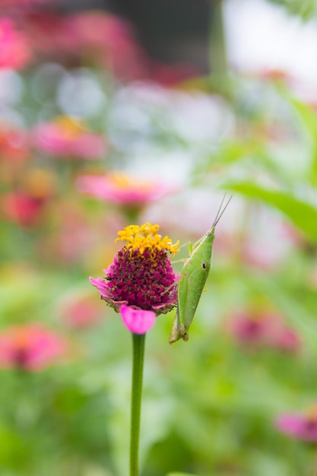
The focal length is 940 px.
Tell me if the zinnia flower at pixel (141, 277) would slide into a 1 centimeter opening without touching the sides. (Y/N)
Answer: N
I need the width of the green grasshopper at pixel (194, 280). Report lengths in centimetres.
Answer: ~0.6 centimeters
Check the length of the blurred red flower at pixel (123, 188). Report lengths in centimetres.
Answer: ~4.7 centimeters
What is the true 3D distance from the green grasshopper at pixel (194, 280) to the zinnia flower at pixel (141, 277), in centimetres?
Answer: ~1.4 centimeters
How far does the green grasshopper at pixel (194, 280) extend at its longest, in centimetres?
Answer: ~3.9 centimeters
